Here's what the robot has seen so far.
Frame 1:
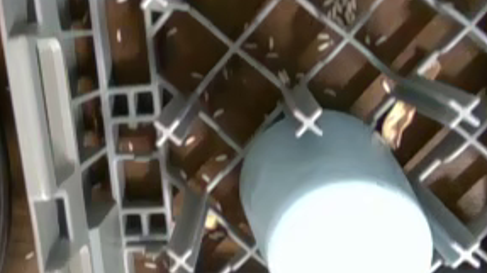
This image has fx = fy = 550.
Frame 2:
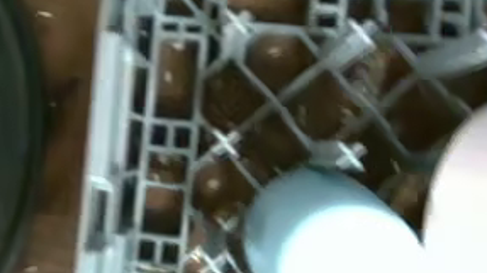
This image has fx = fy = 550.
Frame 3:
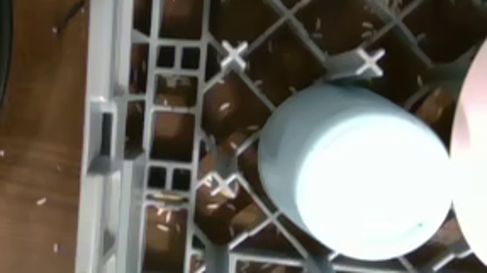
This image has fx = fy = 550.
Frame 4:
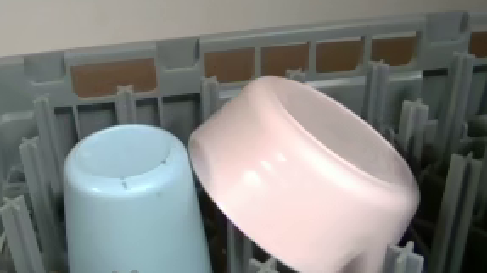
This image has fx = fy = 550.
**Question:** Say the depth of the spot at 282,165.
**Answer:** approx. 10.1in

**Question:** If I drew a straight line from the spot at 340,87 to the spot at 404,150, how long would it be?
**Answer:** approx. 2.5in

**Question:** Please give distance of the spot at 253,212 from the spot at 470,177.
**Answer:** approx. 4.4in

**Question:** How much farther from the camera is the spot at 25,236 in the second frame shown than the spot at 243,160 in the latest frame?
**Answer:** 2.4in

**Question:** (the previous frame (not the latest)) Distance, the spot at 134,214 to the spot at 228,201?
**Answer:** approx. 2.2in

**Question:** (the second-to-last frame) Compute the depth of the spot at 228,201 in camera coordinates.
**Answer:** approx. 12.5in

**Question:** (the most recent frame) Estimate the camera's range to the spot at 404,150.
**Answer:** approx. 16.7in

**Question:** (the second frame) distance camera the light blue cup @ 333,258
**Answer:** approx. 9.1in

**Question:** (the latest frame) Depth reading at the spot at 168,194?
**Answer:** approx. 9.5in

